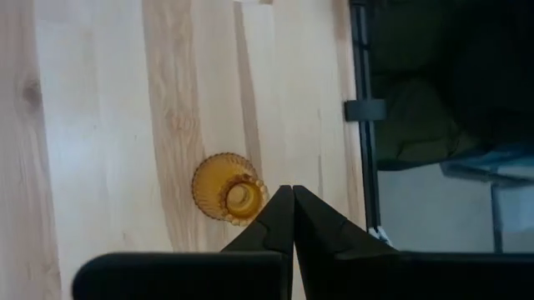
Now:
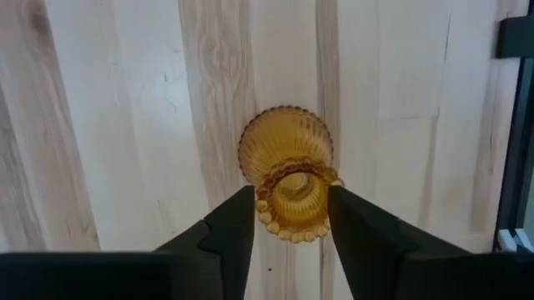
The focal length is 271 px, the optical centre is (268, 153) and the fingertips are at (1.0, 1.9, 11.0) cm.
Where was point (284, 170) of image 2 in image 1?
[227, 186]
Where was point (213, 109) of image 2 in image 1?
[172, 158]
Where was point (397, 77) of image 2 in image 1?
[294, 134]
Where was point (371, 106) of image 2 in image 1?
[280, 153]
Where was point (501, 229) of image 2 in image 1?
[370, 228]
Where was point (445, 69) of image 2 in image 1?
[320, 128]
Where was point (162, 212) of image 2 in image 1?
[127, 242]
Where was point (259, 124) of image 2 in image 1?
[208, 166]
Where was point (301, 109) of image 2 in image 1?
[235, 154]
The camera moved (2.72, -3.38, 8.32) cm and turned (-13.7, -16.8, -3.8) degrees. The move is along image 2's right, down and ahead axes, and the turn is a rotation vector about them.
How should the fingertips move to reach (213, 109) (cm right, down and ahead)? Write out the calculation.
Match in image 1: (172, 158)
Lens distortion: small
With the camera's turn undone = (172, 158) rotated by (13.7, 16.8, 3.8) degrees = (256, 90)
Parallax in x = 256 - 213 = 43 px
Pixels from centre = 256 - 268 = -12 px
Depth = (focal length * move right - pixels from centre * move ahead) / parallax = (271 * 2.72 - (-12) * 8.32) / 43 = (737.12 - (-99.84)) / 43 = 836.96 / 43 = 19.5 cm
Right of the camera = (x - centre x) * depth / focal length = (213 - 268) * 19.5 / 271 = -4.0 cm
Down from the camera = (y - centre y) * depth / focal length = (109 - 153) * 19.5 / 271 = -3.2 cm
Offset = (right, down, depth) - fingertips = (-4.0, -3.2, 19.5) - (1.0, 1.9, 11.0) = (-5.0, -5.1, 8.5) cm
Between the fingers? no
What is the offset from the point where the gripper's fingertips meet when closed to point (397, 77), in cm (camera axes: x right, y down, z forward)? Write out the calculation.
Match in image 1: (294, 134)
Lens distortion: small, but the parallax is too slight for a reliable depth
Estimated depth ~ 19.4 cm
Right of the camera = (x - centre x) * depth / focal length = (397 - 268) * 19.4 / 271 = 9.2 cm
Down from the camera = (y - centre y) * depth / focal length = (77 - 153) * 19.4 / 271 = -5.4 cm
Offset = (right, down, depth) - fingertips = (9.2, -5.4, 19.4) - (1.0, 1.9, 11.0) = (8.2, -7.3, 8.4) cm
Between the fingers? no
